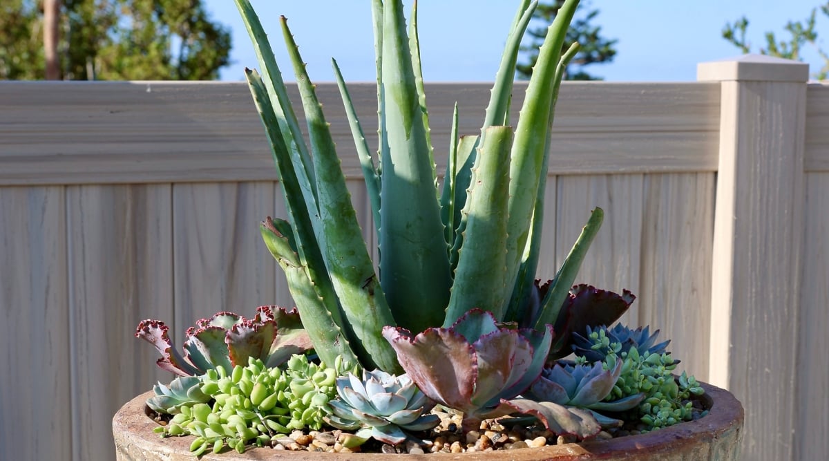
**Question:** Give the true size of the ruffled purple-edged succulent at x=229, y=341 along its longest axis. Give it in cm.
**Answer:** 15.3 centimeters.

**Question:** Can you estimate how long the aloe leaf at x=343, y=233 is in cm?
**Answer:** 29.8 centimeters.

**Question:** How long is the fence post cap, as best you can tell in cm?
**Answer:** 16.3 centimeters.

**Question:** How distant is the small green succulent leaf at x=485, y=232 from the green sedum cluster at x=253, y=405 in cm?
**Answer:** 23.6 centimeters.

